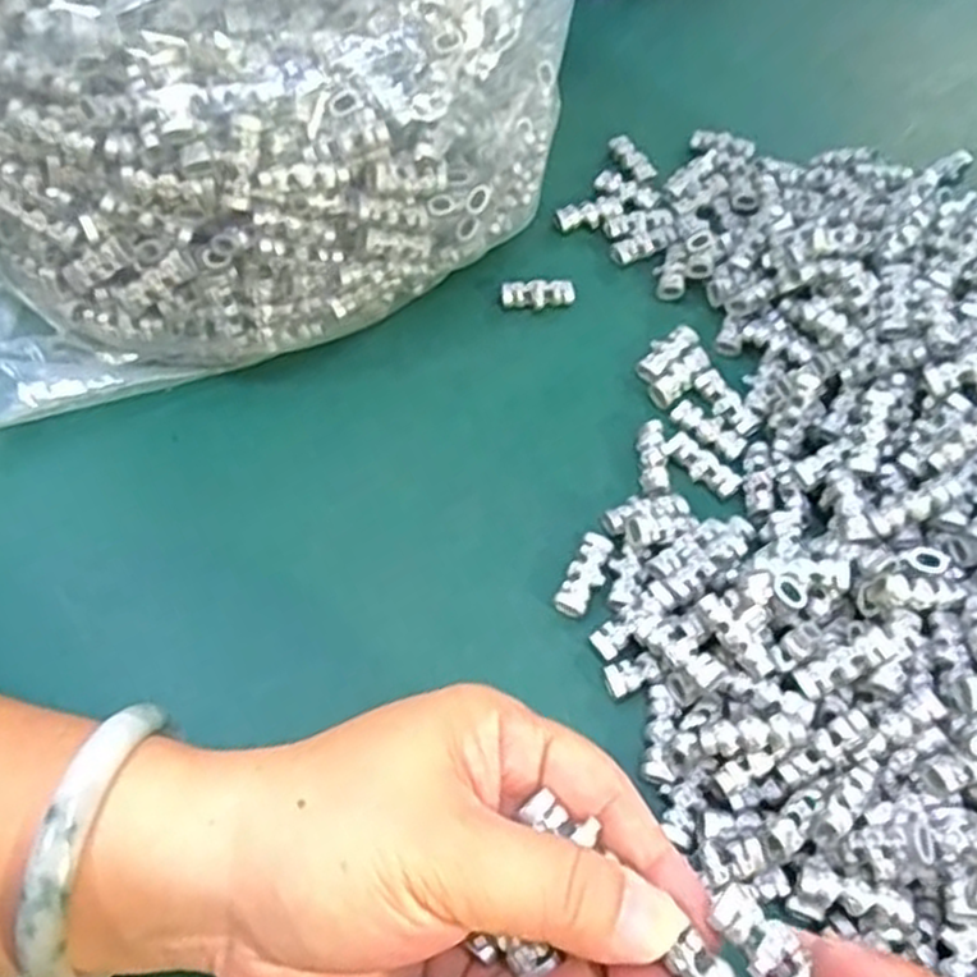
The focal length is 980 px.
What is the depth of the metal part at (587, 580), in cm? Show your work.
Edges: (606, 536), (565, 615)
Actual size ≈ 3.0 cm
Size in the image = sqrt((606 - 565)^2 + (615 - 536)^2) = 89 px
Distance from the camera = focal length * actual size / size in the image = 980 * 3.0 / 89 = 33.0 cm
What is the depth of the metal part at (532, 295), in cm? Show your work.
Edges: (499, 298), (575, 291)
Actual size ≈ 3.2 cm
Size in the image = sqrt((575 - 499)^2 + (298 - 291)^2) = 76 px
Distance from the camera = focal length * actual size / size in the image = 980 * 3.2 / 76 = 41.3 cm
